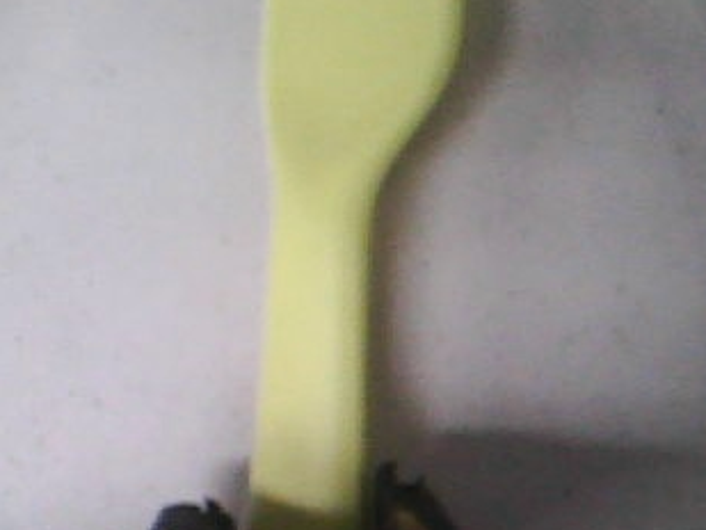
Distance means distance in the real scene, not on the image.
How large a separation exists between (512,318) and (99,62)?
0.059 metres

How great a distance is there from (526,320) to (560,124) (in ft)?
0.075

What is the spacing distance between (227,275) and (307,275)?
0.015 metres

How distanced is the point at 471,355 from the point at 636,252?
0.022m

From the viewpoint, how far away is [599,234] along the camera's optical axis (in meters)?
0.131

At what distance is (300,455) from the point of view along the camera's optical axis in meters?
0.121

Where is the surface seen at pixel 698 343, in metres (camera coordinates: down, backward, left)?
(0.009, -0.129, -0.038)

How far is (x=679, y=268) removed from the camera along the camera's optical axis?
0.130 metres

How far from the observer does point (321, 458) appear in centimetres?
12.0

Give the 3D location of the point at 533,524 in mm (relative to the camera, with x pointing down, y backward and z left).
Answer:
(29, -129, -20)

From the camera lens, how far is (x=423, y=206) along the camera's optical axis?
133 mm

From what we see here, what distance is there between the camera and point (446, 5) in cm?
12.3

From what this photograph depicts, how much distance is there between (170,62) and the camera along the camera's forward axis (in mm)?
137

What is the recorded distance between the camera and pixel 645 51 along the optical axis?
131mm

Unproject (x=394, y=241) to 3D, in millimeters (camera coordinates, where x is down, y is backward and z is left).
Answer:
(-3, -133, -5)

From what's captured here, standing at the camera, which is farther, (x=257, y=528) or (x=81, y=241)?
(x=81, y=241)

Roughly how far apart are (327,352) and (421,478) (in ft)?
0.067

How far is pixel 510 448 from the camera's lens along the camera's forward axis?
0.130 metres
